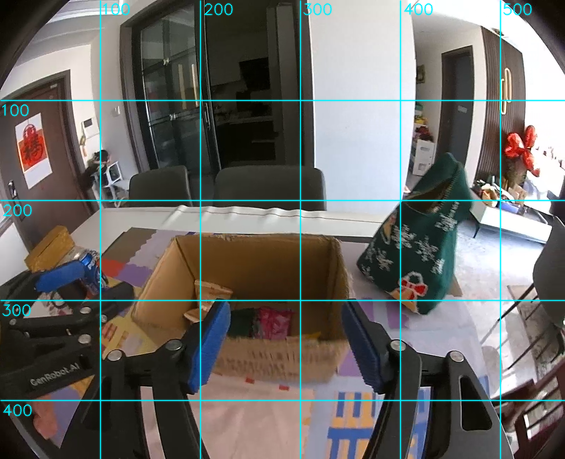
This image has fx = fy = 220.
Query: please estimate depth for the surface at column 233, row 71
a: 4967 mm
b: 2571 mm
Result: b
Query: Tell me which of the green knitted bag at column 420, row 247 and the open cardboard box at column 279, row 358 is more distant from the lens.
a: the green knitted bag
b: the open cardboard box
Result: a
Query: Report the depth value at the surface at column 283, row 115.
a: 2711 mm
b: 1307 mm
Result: b
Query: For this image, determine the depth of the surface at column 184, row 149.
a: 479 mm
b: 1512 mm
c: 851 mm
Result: b
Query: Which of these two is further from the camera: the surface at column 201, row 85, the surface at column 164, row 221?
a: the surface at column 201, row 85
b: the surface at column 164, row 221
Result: a
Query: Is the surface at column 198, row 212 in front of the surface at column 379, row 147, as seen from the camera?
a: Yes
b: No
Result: a
